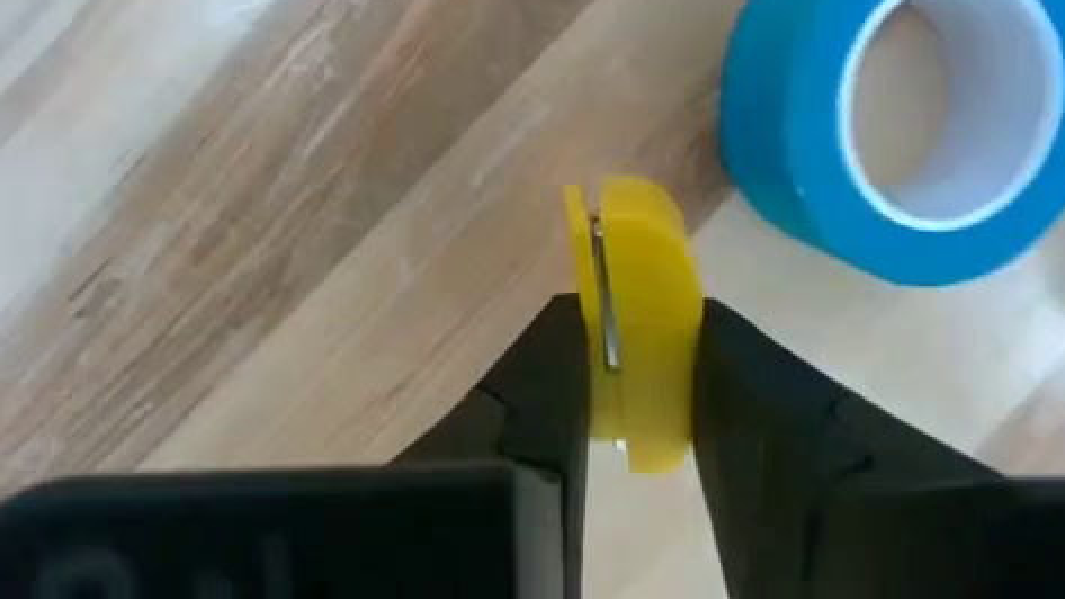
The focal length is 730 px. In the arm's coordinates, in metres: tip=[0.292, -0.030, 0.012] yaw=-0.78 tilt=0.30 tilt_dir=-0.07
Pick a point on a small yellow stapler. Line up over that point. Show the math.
Small yellow stapler: pixel (631, 311)
Where the gripper would land: (648, 327)
Error right in the image ≈ -0.006 m
Error up in the image ≈ 0.006 m
Image right, in the arm's axes = (cos(yaw), sin(yaw)) = (cos(-0.78), sin(-0.78)) = (0.711, -0.703)
Image up, in the arm's axes = (-sin(yaw), cos(yaw)) = (0.703, 0.711)
Move = error right · image right + error up · image up = -0.006 · (0.711, -0.703) + 0.006 · (0.703, 0.711) = (0.000, 0.008) m
New position = tip + move = (0.292, -0.030) + (0.000, 0.008) = (0.292, -0.022) m
Distance to move = √(0.000² + 0.008²) = 0.008 m
Lined up before the move (within 0.02 m)? 0.008 < 0.02, so yes
